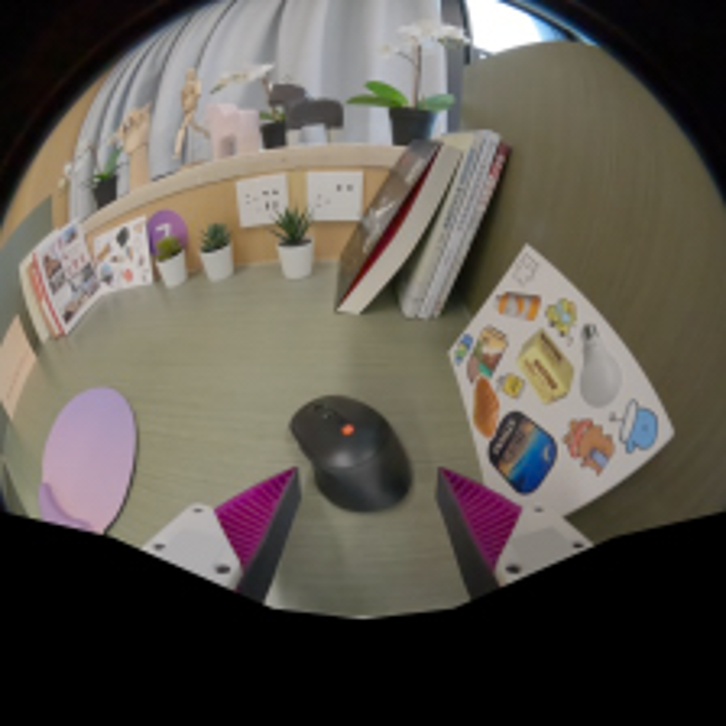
(1) Would it be wrong to deny that the picture card @ (559, 406) is to the left of the mouse, from the camera's perspective?
[1] yes
[2] no
Solution: [2] no
(2) In the image, which direction should the picture card @ (559, 406) be nudged to increase its distance from the mouse, left or right?
[1] left
[2] right
Solution: [2] right
